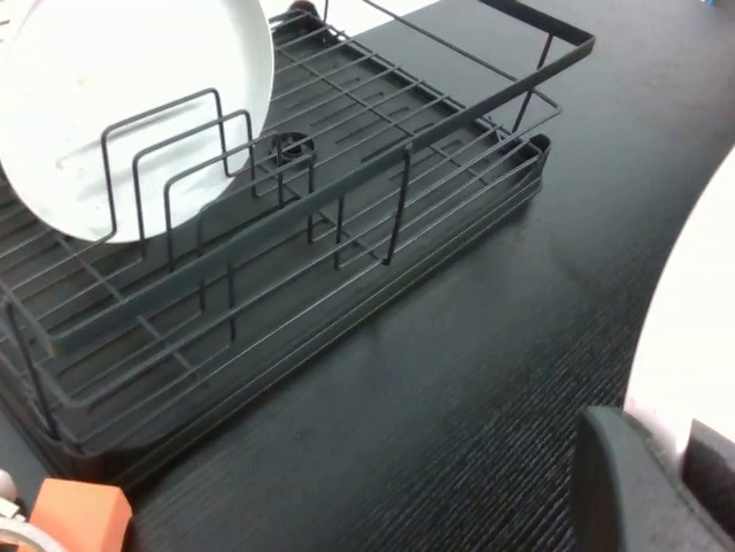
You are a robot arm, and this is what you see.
From the lens, point x=603, y=322 is about 0.485 m away.
From the camera's viewpoint, the closer of point x=293, y=369 and point x=300, y=45 is point x=293, y=369.
In this image, the depth of point x=579, y=154 is roughly 0.626 m.
